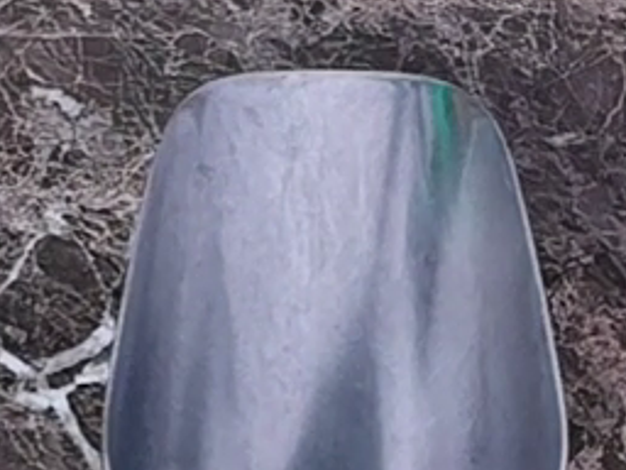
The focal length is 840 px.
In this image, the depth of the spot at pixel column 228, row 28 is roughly 23.8 centimeters.
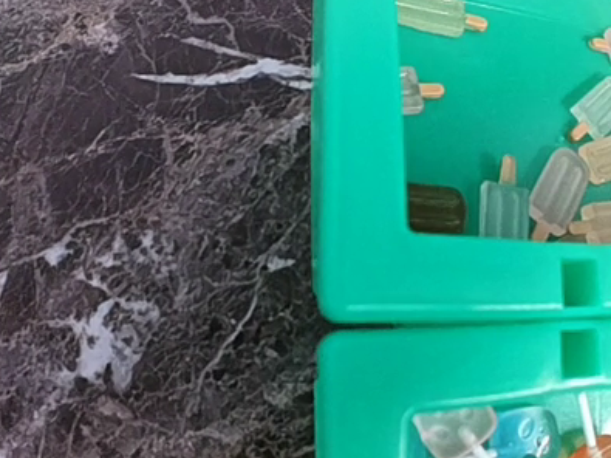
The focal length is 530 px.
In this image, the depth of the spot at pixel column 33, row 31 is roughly 18.2 centimeters.
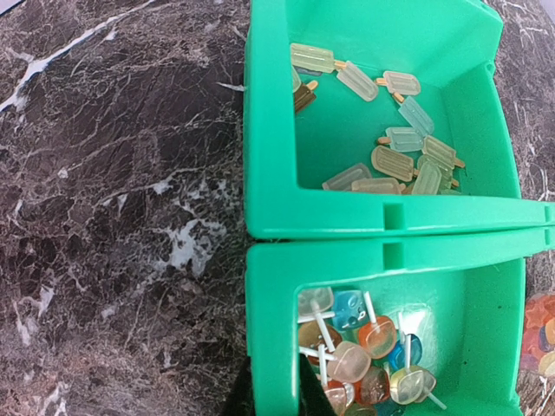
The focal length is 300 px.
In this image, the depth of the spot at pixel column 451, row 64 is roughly 15.3 centimeters.
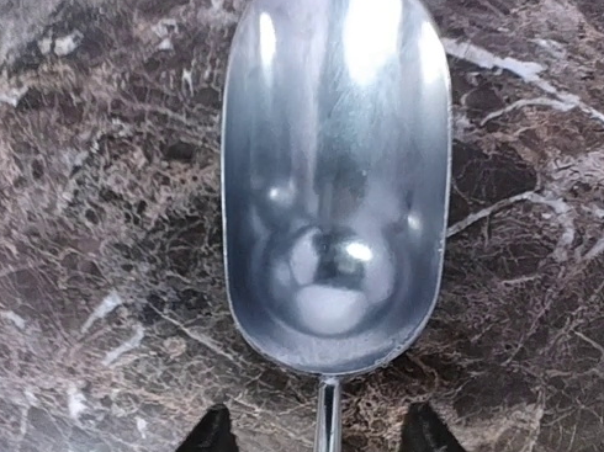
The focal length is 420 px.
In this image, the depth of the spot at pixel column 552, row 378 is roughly 13.5 centimeters.
